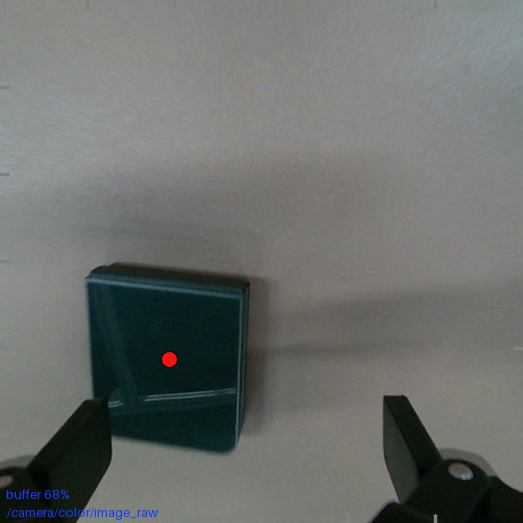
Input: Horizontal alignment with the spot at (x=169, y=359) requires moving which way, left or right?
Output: Left.
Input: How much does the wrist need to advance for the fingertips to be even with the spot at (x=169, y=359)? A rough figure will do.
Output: 4 centimeters.
